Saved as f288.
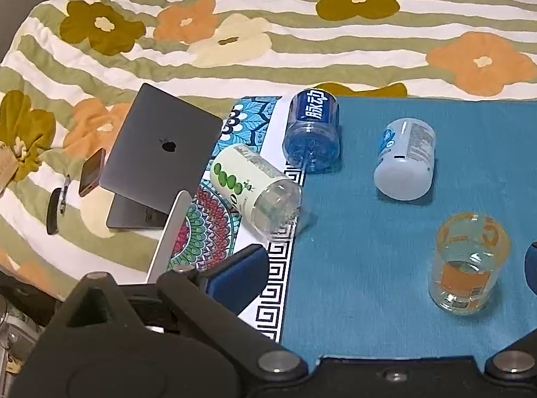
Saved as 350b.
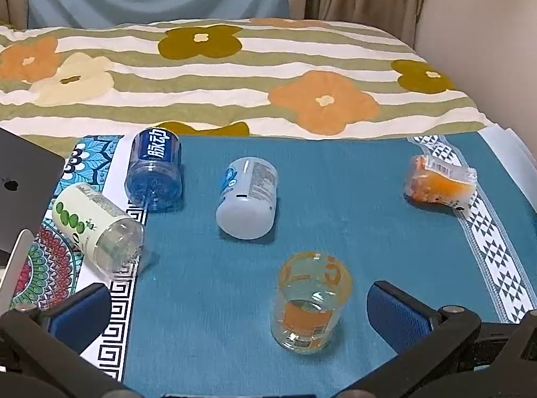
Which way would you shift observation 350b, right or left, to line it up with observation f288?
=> right
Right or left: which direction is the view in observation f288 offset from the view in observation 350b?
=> left
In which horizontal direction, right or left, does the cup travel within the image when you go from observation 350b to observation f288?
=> right
